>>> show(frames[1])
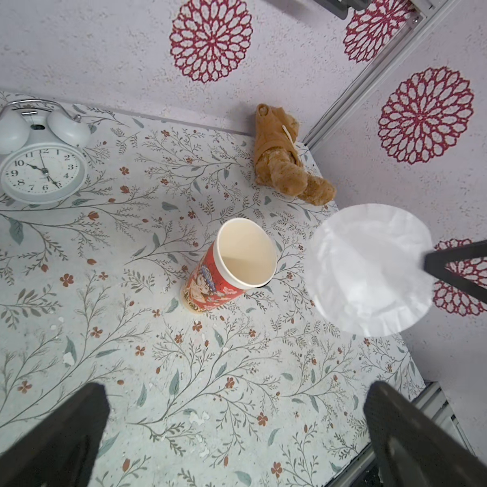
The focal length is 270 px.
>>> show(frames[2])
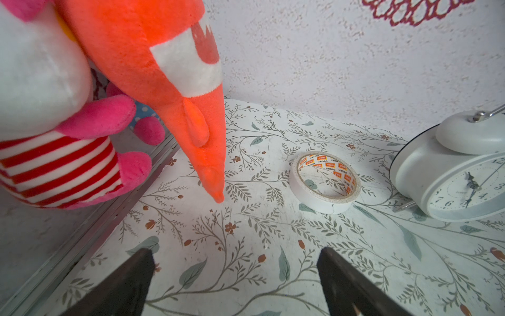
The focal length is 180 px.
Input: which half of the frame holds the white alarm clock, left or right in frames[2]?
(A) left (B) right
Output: (B)
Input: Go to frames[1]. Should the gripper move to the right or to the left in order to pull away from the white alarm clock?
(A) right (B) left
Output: (A)
